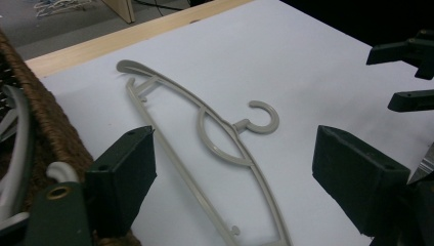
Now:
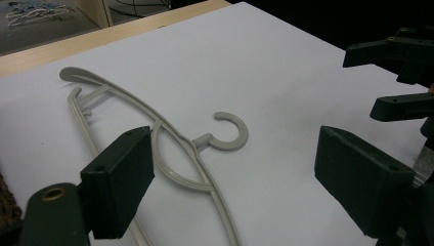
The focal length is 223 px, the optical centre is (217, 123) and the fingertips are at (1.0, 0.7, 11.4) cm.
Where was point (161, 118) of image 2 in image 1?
[205, 105]
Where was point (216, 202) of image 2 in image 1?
[256, 176]
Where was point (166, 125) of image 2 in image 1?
[209, 111]
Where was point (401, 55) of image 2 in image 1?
[420, 55]
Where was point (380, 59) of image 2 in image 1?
[400, 58]
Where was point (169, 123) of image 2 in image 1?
[212, 109]
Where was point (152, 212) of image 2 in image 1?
[204, 180]
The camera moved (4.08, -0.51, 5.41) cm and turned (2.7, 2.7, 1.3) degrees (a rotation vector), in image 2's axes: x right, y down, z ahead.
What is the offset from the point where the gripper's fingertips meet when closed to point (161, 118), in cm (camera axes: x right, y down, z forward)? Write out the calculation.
In image 1: (205, 105)
Lens distortion: small
Without the rotation = (205, 105) rotated by (-2.7, -2.7, -1.3) degrees = (194, 116)
Disparity in x = 194 - 161 = 33 px
Pixels from centre = 194 - 217 = -23 px
Depth = (focal length · move right - pixels from centre · move ahead) / disparity = (223 · 4.08 - (-23) · 5.41) / 33 = (909.84 - (-124.43)) / 33 = 1034.27 / 33 = 31.3 cm
Right of the camera = (x - centre x) · depth / focal length = (161 - 217) · 31.3 / 223 = -7.9 cm
Down from the camera = (y - centre y) · depth / focal length = (118 - 123) · 31.3 / 223 = -0.7 cm
From the fingertips = (right, down, depth) - fingertips = (-7.9, -0.7, 31.3) - (1.0, 0.7, 11.4) = (-8.9, -1.4, 19.9) cm
Between the fingers? no
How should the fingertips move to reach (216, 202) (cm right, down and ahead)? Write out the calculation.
In image 1: (256, 176)
Lens distortion: small
Without the rotation = (256, 176) rotated by (-2.7, -2.7, -1.3) degrees = (247, 186)
Disparity in x = 247 - 216 = 31 px
Pixels from centre = 247 - 217 = 30 px
Depth = (focal length · move right - pixels from centre · move ahead) / disparity = (223 · 4.08 - 30 · 5.41) / 31 = (909.84 - 162.3) / 31 = 747.54 / 31 = 24.1 cm
Right of the camera = (x - centre x) · depth / focal length = (216 - 217) · 24.1 / 223 = -0.1 cm
Down from the camera = (y - centre y) · depth / focal length = (202 - 123) · 24.1 / 223 = 8.5 cm
From the fingertips = (right, down, depth) - fingertips = (-0.1, 8.5, 24.1) - (1.0, 0.7, 11.4) = (-1.1, 7.8, 12.7) cm
Between the fingers? no
